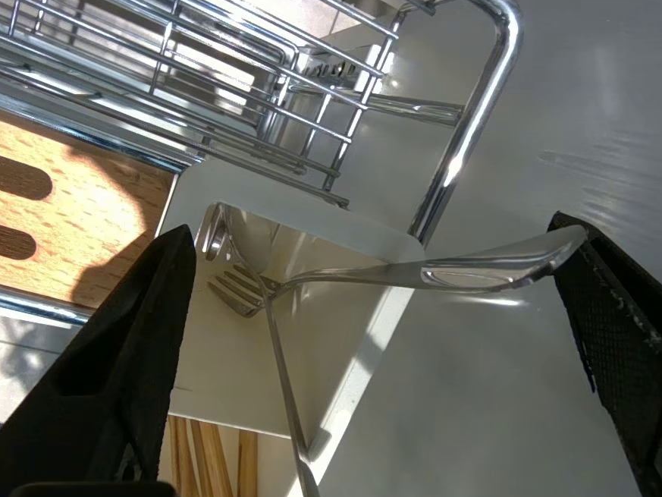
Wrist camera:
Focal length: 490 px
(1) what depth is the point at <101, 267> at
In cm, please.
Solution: The depth is 18 centimetres.
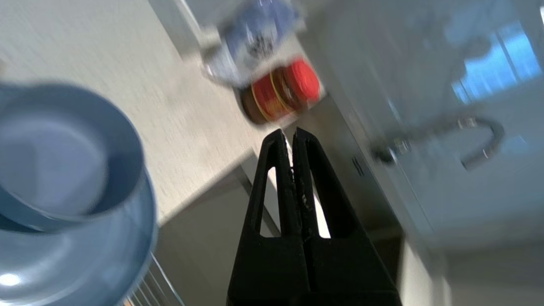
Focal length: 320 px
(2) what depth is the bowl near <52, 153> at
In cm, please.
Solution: The depth is 27 centimetres.
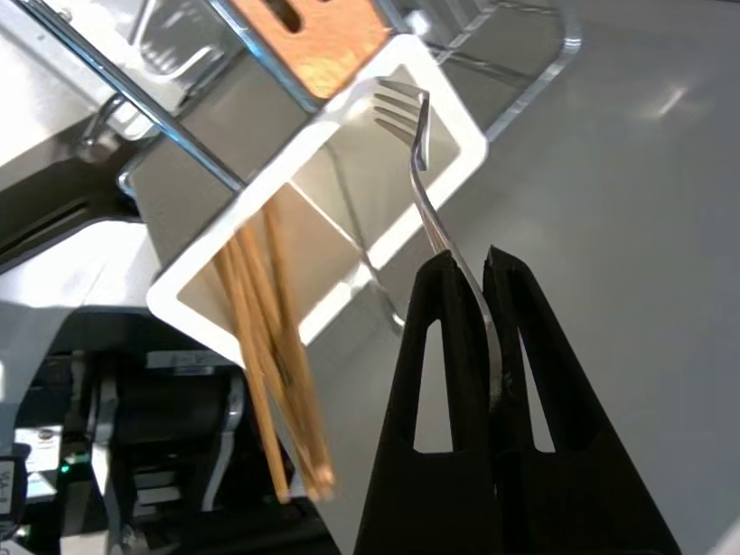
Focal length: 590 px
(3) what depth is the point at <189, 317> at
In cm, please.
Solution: The depth is 23 centimetres.
